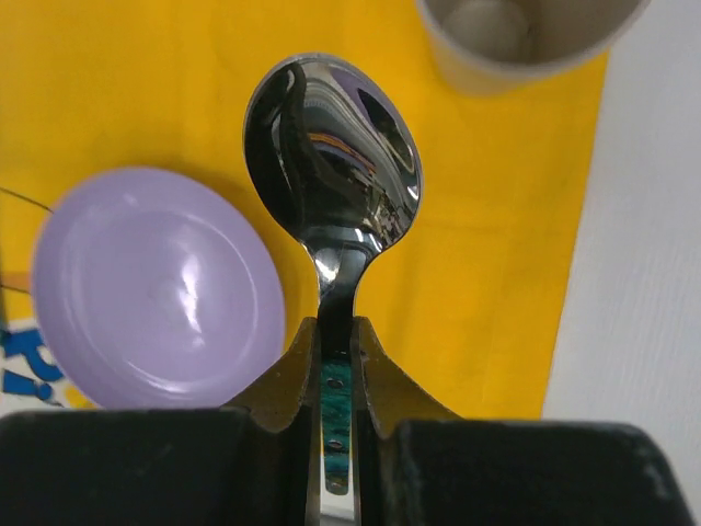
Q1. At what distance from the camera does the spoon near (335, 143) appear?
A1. ~11.9 centimetres

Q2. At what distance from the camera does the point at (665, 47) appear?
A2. ~25.1 centimetres

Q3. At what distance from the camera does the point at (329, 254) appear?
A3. ~12.7 centimetres

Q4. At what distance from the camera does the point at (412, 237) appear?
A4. ~29.6 centimetres

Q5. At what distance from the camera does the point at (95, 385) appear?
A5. ~33.6 centimetres

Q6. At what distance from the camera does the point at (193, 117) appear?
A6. ~30.1 centimetres

